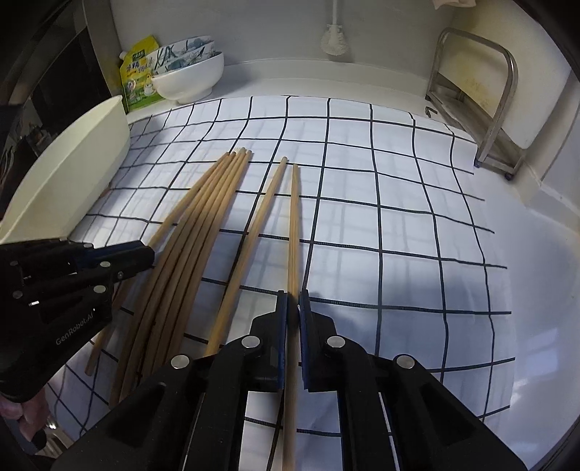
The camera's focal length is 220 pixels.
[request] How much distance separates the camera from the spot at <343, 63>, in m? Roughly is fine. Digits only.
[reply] 0.29
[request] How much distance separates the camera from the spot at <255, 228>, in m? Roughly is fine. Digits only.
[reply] 0.15
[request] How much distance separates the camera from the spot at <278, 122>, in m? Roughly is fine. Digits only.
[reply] 0.22
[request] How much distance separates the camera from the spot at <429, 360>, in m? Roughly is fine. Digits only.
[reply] 0.10
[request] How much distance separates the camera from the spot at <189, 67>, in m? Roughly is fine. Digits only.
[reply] 0.23
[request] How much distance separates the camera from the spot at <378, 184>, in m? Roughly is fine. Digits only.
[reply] 0.17
